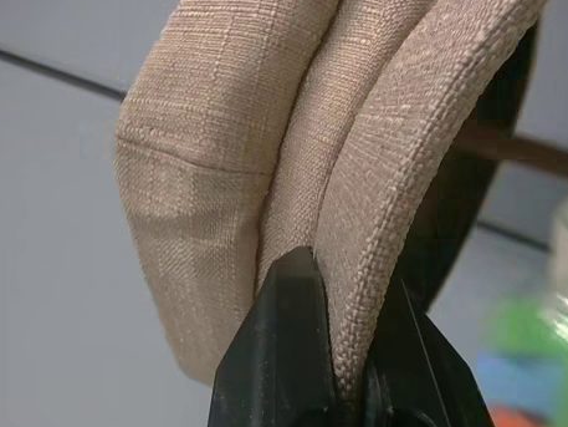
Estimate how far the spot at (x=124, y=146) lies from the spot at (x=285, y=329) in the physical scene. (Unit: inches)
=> That's roughly 2.5 inches.
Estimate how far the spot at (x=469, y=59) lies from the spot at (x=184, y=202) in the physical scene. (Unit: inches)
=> That's roughly 2.5 inches.
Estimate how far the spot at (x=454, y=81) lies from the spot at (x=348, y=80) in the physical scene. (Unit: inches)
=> That's roughly 1.4 inches.
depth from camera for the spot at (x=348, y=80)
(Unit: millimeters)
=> It's 96 millimeters away.
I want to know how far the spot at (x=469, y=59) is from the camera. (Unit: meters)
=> Somewhere near 0.062 meters.
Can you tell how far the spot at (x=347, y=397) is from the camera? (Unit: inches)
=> Roughly 2.5 inches.
